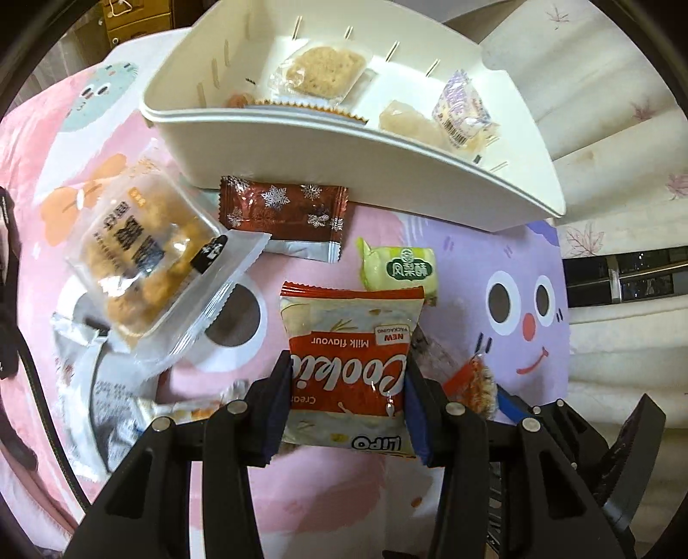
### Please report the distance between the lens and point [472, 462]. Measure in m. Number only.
0.052

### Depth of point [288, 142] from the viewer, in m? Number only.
0.110

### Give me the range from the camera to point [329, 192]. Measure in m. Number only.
0.160

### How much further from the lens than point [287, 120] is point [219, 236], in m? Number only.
0.030

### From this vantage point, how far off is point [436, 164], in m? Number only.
0.125

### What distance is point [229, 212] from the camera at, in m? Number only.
0.143

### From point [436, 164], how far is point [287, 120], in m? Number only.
0.080

